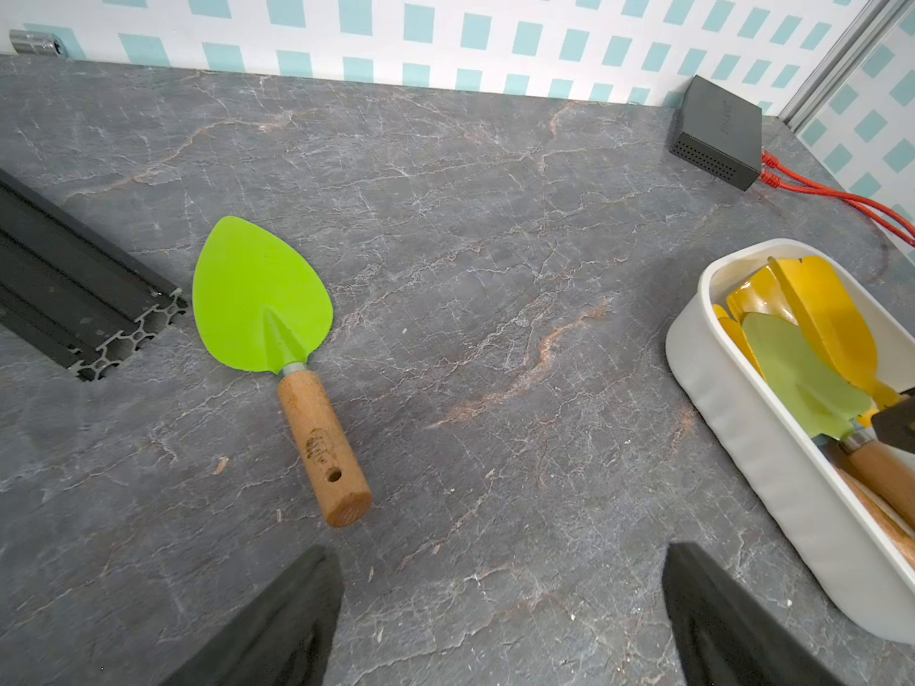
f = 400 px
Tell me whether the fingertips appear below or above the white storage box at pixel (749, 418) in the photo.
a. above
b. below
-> b.
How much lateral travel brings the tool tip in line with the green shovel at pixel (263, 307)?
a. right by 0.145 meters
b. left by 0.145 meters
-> b.
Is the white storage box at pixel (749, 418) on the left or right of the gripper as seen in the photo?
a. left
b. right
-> b.
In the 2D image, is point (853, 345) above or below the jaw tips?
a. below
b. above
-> b.
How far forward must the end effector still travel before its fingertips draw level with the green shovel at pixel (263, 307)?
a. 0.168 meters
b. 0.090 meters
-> a.
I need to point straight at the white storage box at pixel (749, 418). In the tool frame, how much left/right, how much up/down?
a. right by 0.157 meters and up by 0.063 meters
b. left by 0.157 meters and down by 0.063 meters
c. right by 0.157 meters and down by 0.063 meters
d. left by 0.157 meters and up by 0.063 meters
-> c.
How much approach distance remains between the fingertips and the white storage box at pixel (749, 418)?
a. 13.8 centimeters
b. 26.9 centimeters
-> a.
